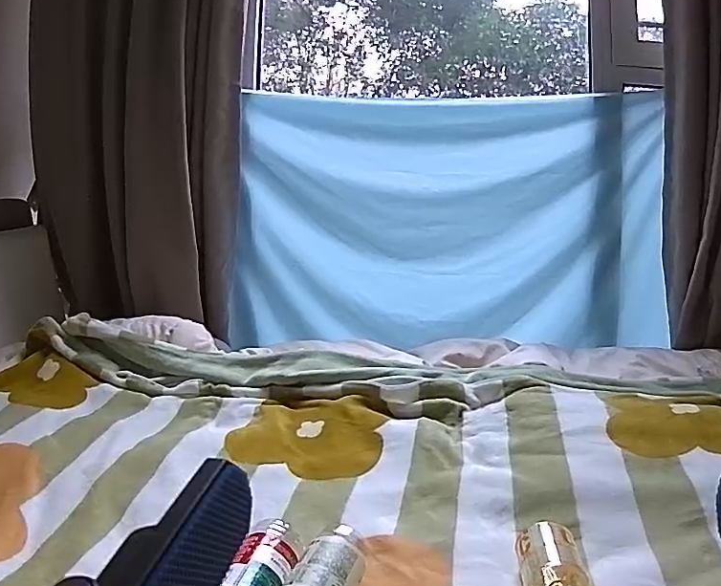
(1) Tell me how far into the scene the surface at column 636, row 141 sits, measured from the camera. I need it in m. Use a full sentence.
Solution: The surface at column 636, row 141 lies at roughly 1.24 m from the camera.
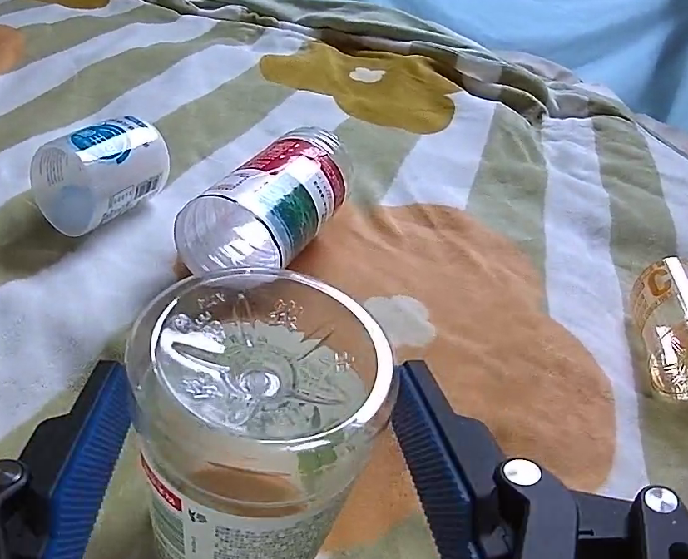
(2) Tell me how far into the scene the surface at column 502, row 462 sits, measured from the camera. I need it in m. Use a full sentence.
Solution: The surface at column 502, row 462 lies at roughly 0.08 m from the camera.
